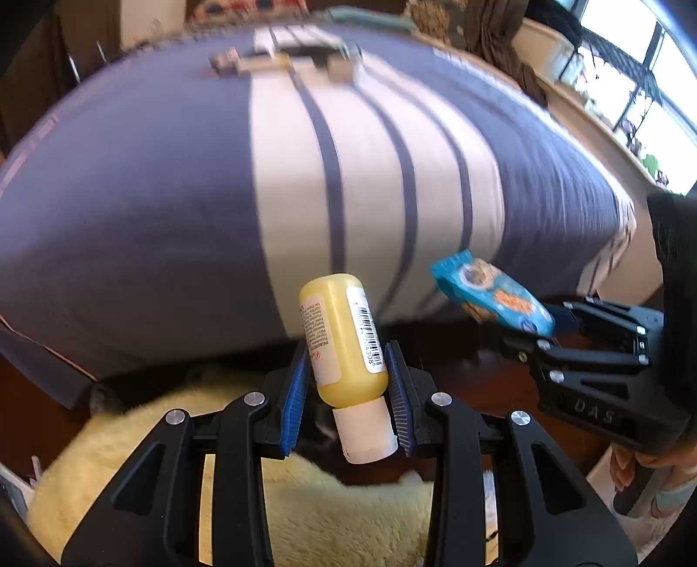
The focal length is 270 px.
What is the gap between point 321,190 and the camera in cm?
15.6

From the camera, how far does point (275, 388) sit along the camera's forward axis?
0.274 feet

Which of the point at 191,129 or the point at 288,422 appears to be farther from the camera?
the point at 191,129

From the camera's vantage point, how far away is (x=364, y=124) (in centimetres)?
16.9

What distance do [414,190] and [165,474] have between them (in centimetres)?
19.3

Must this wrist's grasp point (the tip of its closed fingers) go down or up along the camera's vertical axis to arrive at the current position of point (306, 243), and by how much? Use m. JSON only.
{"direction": "up", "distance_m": 0.059}

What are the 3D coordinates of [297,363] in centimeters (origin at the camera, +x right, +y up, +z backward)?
(-2.0, -3.1, -9.7)

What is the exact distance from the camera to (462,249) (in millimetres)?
210

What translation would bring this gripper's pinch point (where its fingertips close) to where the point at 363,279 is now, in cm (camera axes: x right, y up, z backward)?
(1.2, 3.6, -7.8)

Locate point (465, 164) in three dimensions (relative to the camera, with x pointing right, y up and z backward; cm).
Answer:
(9.1, 9.2, -18.3)

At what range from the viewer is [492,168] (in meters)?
0.193

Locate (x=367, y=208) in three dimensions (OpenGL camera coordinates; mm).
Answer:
(11, 47, -168)

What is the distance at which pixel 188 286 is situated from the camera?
16.3 centimetres

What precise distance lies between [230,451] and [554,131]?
2.342 ft

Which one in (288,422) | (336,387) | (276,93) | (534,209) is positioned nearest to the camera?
(288,422)

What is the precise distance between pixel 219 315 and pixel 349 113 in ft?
0.621

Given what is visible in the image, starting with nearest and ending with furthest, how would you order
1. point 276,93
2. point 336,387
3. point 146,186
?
1. point 336,387
2. point 146,186
3. point 276,93

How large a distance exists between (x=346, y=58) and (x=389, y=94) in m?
0.069

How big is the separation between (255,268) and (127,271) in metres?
0.096

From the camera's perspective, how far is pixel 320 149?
15.3 cm

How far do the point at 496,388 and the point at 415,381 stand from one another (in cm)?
66.3

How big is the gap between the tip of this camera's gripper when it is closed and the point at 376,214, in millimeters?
91

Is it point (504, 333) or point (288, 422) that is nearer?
point (288, 422)

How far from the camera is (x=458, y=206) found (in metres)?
0.188

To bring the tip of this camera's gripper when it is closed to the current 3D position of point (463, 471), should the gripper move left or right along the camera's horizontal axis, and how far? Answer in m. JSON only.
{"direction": "right", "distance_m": 0.026}

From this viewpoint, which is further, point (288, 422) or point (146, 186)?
point (146, 186)

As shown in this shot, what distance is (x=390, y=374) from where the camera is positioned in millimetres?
99
